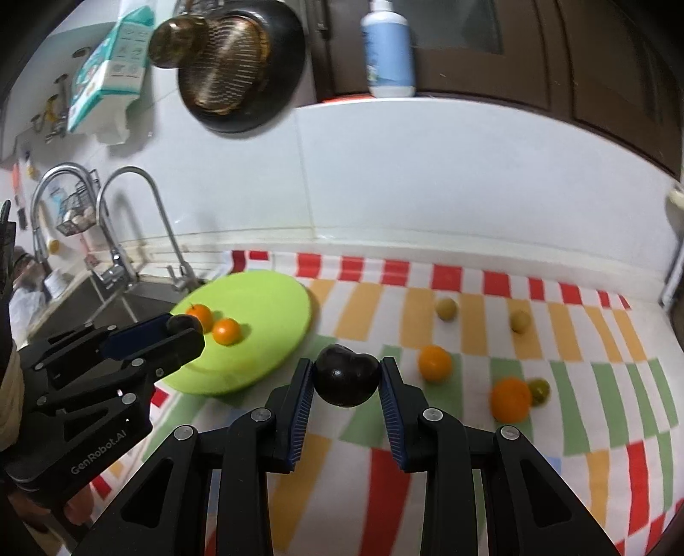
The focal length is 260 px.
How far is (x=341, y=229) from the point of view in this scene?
388 millimetres

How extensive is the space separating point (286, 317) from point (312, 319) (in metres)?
0.033

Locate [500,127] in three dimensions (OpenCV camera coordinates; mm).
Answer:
(188, -204, 233)

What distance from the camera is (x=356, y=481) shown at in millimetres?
166

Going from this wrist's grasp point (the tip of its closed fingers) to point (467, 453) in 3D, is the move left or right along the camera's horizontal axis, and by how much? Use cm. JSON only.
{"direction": "right", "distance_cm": 3.0}

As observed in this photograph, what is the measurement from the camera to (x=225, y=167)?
0.364 metres

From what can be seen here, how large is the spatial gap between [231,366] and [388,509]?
212mm

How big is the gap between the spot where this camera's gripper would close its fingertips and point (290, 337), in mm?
160

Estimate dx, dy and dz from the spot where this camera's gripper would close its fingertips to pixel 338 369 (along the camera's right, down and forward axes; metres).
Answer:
(-0.004, -0.005, -0.022)

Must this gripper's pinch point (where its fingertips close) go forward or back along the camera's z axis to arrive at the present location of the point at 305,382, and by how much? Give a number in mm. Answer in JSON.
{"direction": "back", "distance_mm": 33}

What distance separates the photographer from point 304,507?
14.9cm

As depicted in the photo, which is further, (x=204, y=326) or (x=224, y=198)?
(x=224, y=198)

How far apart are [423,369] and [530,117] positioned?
32.8 cm

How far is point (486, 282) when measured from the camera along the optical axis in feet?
1.093

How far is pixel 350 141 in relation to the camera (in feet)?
0.987

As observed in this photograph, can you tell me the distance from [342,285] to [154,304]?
380mm

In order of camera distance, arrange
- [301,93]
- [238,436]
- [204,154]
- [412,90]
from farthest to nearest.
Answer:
[204,154] > [301,93] > [412,90] > [238,436]

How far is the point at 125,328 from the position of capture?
0.123 m

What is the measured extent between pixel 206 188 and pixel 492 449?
507 millimetres

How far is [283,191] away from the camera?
37.1 cm

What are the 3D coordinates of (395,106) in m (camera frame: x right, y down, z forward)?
(0.060, -0.228, 0.257)

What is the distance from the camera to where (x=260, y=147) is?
331 mm

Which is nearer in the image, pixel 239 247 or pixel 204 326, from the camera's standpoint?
pixel 204 326

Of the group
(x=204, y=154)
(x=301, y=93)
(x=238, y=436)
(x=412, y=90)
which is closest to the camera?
(x=238, y=436)

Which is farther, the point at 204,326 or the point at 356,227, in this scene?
the point at 356,227

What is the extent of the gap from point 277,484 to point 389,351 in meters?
0.172

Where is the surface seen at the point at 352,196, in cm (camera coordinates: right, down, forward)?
(0.8, -13.7, 35.1)
